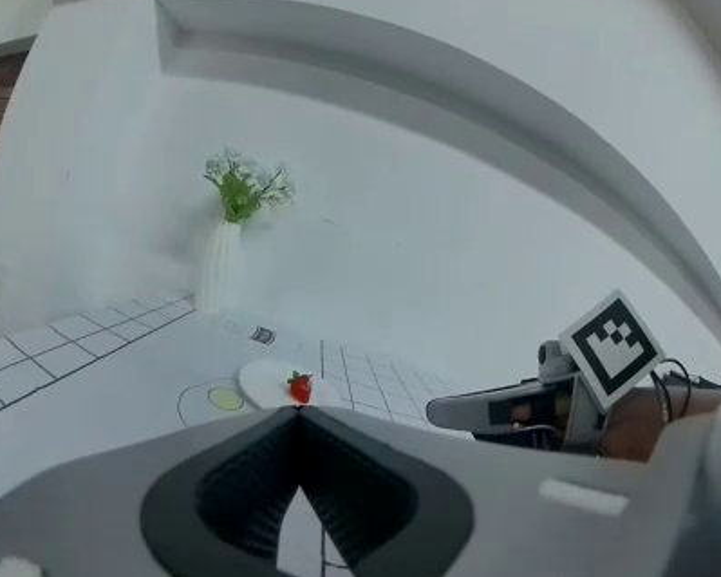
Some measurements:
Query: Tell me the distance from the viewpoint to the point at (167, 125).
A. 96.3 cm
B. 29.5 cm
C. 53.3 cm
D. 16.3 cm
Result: C.
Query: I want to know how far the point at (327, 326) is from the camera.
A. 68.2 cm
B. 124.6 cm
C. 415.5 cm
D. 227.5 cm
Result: A.
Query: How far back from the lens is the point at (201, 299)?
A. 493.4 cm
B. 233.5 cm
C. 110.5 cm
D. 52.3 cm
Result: D.
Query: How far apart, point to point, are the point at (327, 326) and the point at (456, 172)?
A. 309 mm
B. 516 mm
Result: B.
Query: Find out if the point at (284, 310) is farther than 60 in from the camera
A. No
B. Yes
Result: A.
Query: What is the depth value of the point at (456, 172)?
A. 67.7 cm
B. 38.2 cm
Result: A.
